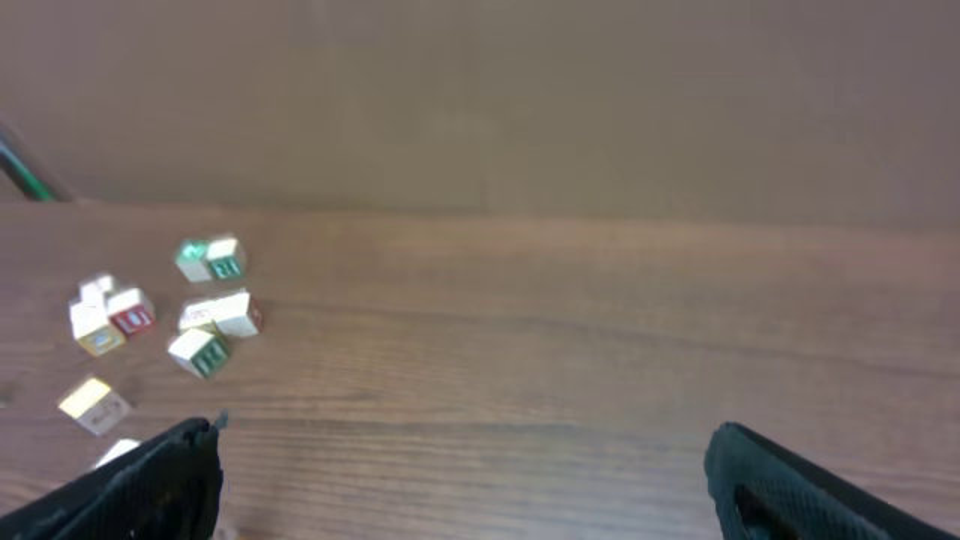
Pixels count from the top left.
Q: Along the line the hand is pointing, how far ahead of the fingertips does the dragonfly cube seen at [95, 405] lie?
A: 9.2 inches more.
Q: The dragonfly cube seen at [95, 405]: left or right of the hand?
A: Left, that's it.
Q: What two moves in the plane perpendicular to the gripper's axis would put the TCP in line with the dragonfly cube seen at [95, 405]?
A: Go 12.2 inches to the left and 7.6 inches down.
